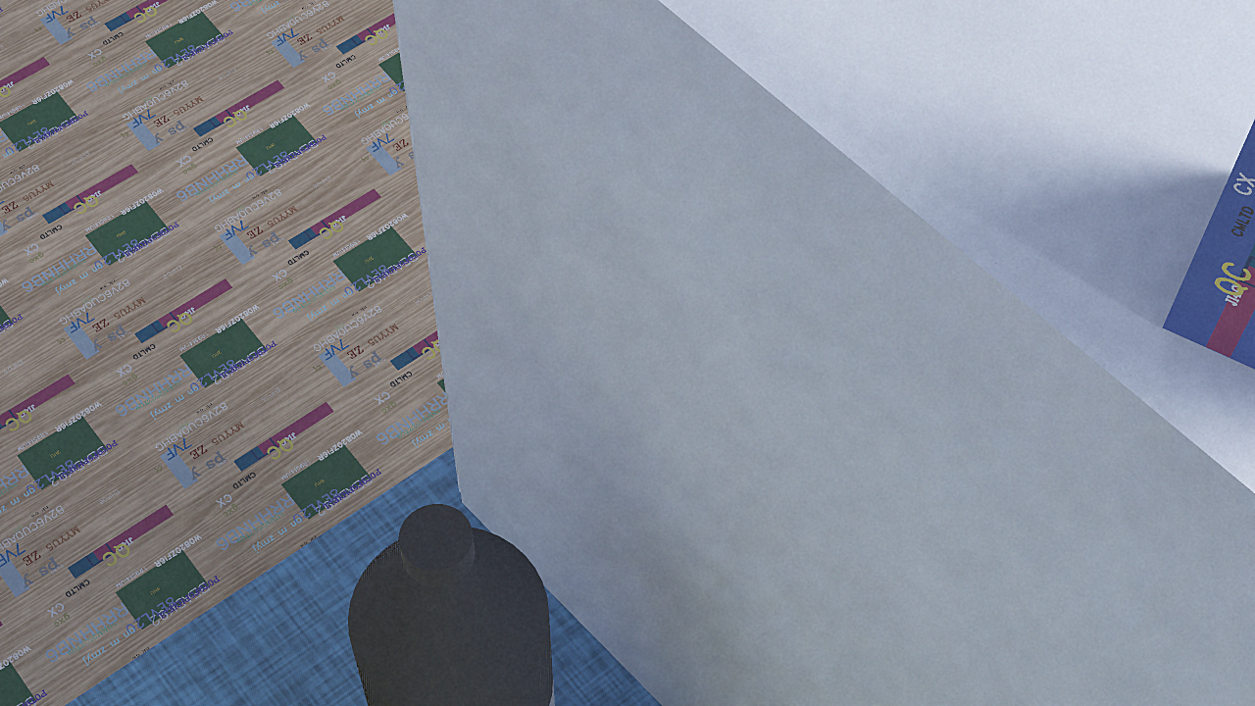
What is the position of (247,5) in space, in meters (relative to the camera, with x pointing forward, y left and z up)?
(2.337, 0.436, 0.399)

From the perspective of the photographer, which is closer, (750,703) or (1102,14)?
(1102,14)

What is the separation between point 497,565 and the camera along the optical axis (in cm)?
86.3

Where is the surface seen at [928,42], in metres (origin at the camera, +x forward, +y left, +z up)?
(0.634, -0.094, 0.097)

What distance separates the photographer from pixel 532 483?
3.454 ft

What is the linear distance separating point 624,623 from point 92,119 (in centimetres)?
137.3

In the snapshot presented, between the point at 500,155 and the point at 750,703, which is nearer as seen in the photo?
the point at 500,155

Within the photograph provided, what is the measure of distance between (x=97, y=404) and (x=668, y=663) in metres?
1.153

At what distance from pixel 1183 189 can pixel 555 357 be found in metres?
0.368

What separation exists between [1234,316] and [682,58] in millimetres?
195

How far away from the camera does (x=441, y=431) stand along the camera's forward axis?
6.727ft

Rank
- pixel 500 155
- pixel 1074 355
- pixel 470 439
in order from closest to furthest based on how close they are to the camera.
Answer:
pixel 1074 355, pixel 500 155, pixel 470 439

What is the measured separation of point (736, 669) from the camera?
3.218ft

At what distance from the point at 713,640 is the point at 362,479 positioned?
108.3 centimetres

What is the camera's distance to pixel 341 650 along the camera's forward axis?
1.132 metres

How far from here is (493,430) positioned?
1.049 meters

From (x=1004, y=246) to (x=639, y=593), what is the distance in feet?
1.541

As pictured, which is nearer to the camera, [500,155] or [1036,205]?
[1036,205]

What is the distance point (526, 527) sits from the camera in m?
1.110

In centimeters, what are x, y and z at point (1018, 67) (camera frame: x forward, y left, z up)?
(62.9, -12.1, 8.8)

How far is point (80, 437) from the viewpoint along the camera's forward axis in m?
2.043

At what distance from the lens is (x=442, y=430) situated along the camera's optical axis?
2.051 metres

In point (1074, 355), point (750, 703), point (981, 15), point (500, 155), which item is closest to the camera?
point (1074, 355)
